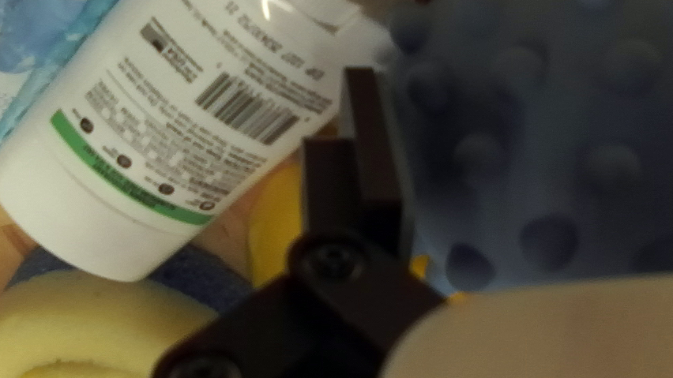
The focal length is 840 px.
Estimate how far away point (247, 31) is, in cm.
17.5
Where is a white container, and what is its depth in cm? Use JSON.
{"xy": [197, 86], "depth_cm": 18.5}
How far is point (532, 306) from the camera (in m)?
0.08
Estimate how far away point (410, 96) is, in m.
0.15
